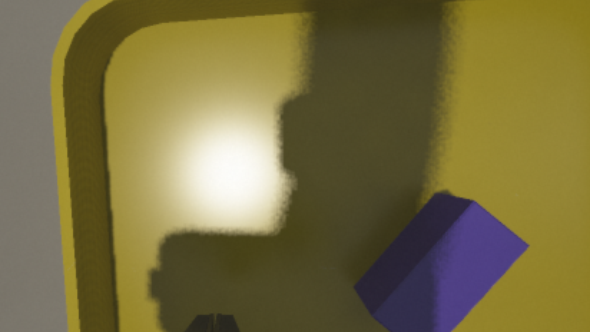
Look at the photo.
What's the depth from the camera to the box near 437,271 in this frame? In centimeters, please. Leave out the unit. 16.3
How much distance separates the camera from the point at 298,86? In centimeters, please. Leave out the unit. 19.5
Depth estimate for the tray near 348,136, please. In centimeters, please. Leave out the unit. 19.7
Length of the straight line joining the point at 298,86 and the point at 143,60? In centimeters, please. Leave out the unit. 7.9
